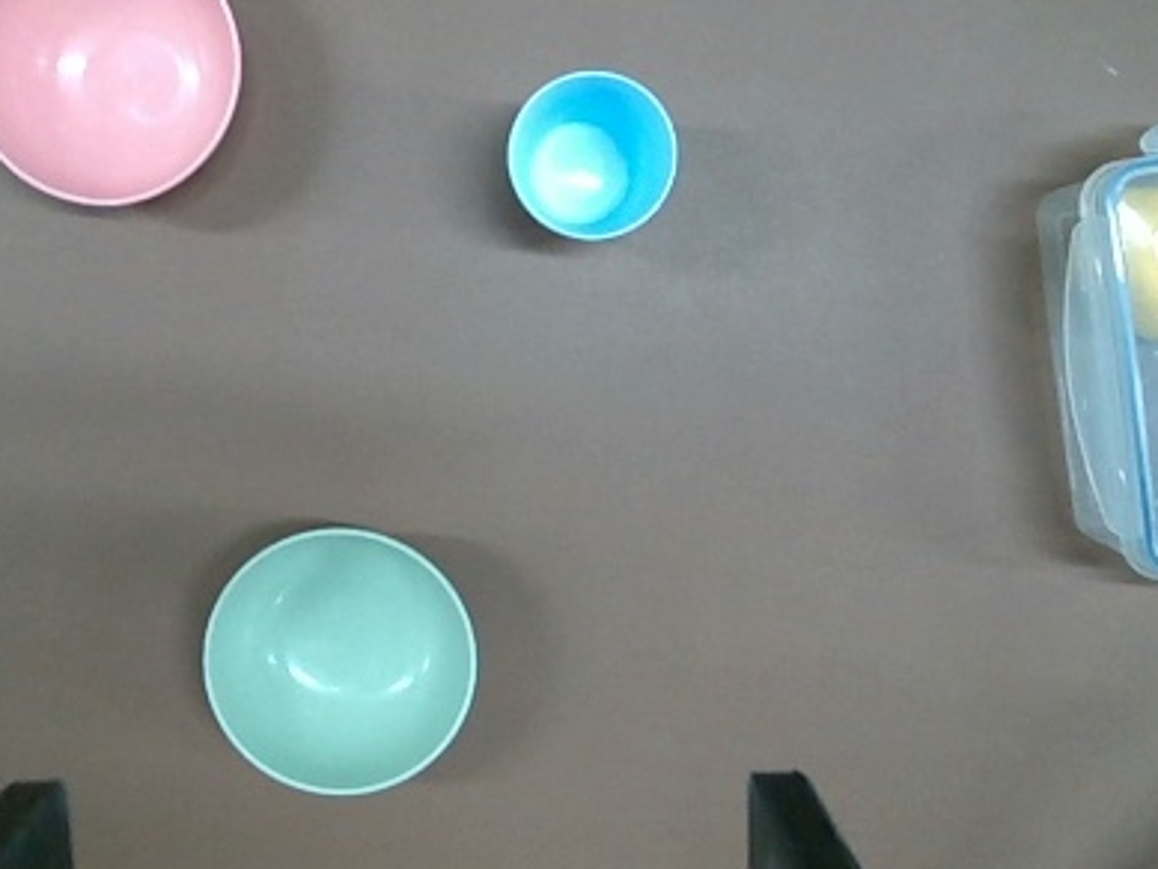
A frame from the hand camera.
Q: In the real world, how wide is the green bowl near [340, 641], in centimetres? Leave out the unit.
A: 14.0
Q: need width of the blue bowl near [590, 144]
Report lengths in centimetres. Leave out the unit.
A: 8.6
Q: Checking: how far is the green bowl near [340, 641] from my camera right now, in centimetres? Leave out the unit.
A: 61.7
